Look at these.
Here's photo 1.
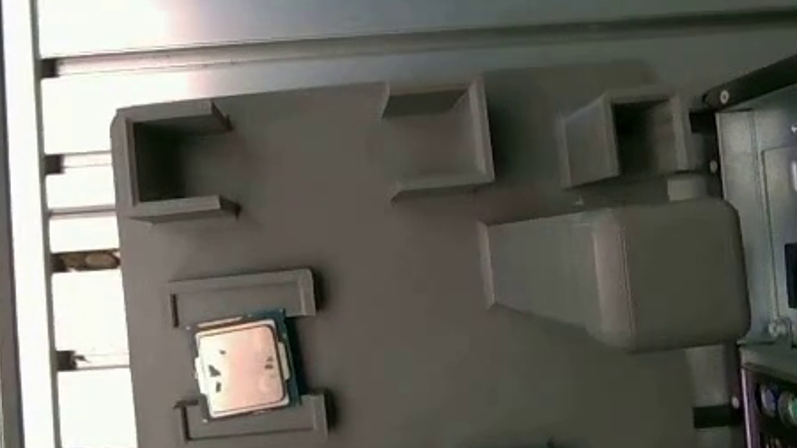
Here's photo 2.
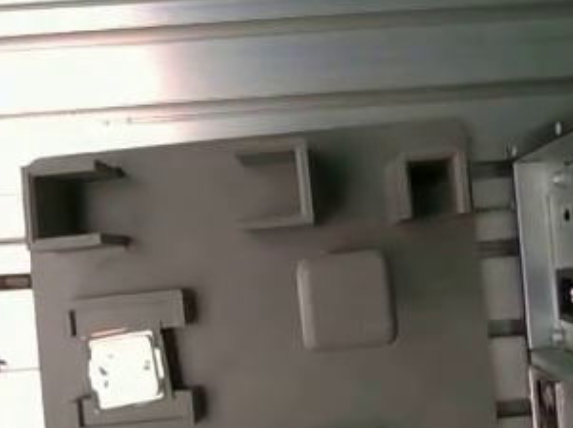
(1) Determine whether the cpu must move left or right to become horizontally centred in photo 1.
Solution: right
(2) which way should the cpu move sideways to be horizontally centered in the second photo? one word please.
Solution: right
